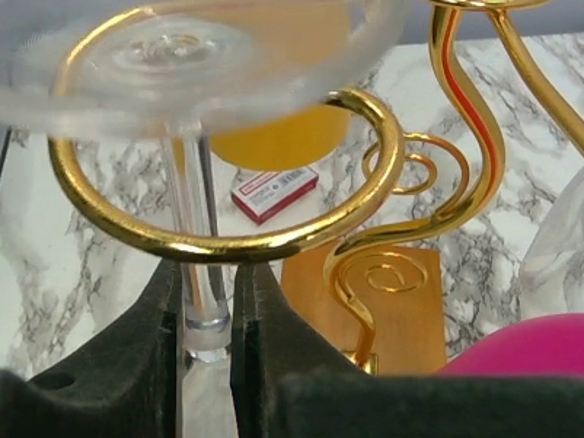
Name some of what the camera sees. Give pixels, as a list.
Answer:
- inverted wine glass [160, 35]

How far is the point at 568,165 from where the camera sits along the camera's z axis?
547 mm

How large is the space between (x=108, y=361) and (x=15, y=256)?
433 mm

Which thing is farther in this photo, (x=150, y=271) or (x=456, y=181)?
(x=456, y=181)

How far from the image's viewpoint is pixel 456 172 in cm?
53.4

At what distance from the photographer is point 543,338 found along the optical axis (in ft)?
0.561

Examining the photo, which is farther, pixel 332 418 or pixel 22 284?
pixel 22 284

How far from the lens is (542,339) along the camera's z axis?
171 millimetres

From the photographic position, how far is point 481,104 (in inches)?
7.86

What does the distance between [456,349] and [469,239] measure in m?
0.103

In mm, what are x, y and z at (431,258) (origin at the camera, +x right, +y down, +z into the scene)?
(107, 30, 453)

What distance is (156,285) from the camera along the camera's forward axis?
0.387 ft

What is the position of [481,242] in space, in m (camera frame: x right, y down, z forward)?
(0.156, 0.019, 0.490)

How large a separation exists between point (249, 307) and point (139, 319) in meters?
0.020

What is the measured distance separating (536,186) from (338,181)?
176 millimetres

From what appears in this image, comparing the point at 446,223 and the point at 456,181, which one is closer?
the point at 446,223

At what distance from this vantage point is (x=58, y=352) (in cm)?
41.4

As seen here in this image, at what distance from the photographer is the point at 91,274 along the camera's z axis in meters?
0.455
